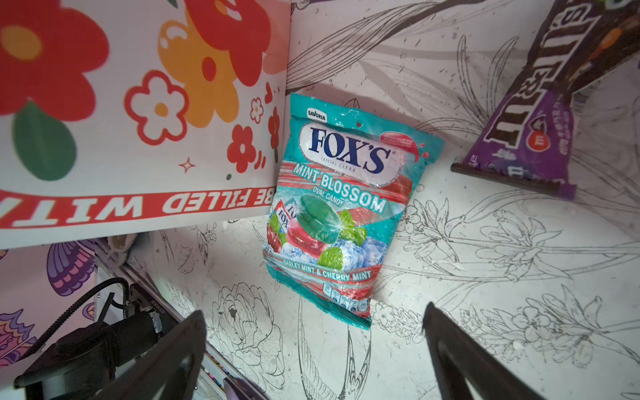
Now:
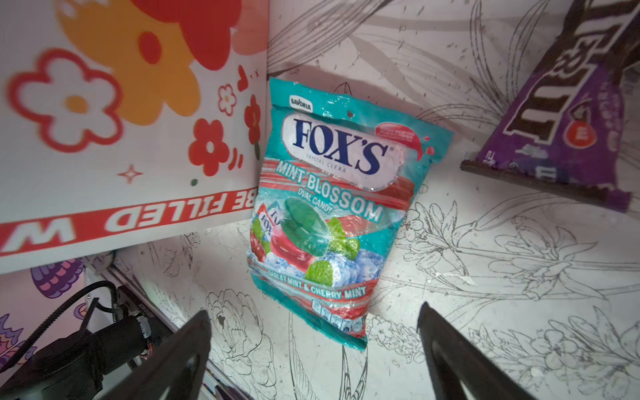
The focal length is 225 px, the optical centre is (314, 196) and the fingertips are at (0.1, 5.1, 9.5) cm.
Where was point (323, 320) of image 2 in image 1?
[332, 302]
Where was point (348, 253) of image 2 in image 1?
[356, 239]
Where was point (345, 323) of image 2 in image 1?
[352, 304]
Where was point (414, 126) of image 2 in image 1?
[412, 134]
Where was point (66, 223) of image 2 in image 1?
[139, 201]
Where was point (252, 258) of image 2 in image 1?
[268, 250]
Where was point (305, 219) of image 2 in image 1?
[319, 212]
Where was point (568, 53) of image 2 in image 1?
[528, 80]
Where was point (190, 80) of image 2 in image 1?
[232, 94]
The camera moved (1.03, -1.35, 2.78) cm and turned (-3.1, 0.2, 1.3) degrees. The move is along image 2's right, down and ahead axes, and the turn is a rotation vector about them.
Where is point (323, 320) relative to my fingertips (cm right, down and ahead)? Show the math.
In image 1: (332, 302)
Lens distortion: small
Corrected for the turn = (332, 302) rotated by (3.1, -0.2, -1.3) degrees = (333, 287)
Disparity in y = 287 - 320 = -33 px
Pixels from centre = 287 - 196 = 91 px
Depth = (focal length · move down - pixels from centre · move ahead) / disparity = (225 · (-1.35) - 91 · 2.78) / (-33) = (-303.75 - 252.98) / (-33) = -556.73 / (-33) = 16.9 cm
Right of the camera ≈ 0.7 cm
Down from the camera ≈ 8.7 cm
From the fingertips = (right, down, depth) - fingertips = (0.7, 8.7, 16.9) - (0.1, 5.1, 9.5) = (0.6, 3.6, 7.4) cm
Between the fingers? no
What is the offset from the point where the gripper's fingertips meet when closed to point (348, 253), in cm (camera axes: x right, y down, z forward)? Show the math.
In image 1: (356, 239)
Lens distortion: small
Corrected for the turn = (356, 239) rotated by (3.1, -0.2, -1.3) degrees = (356, 226)
Disparity in y = 226 - 253 = -27 px
Pixels from centre = 226 - 196 = 30 px
Depth = (focal length · move down - pixels from centre · move ahead) / disparity = (225 · (-1.35) - 30 · 2.78) / (-27) = (-303.75 - 83.4) / (-27) = -387.15 / (-27) = 14.3 cm
Right of the camera ≈ 2.2 cm
Down from the camera ≈ 3.4 cm
From the fingertips = (right, down, depth) - fingertips = (2.2, 3.4, 14.3) - (0.1, 5.1, 9.5) = (2.1, -1.7, 4.8) cm
Between the fingers? no
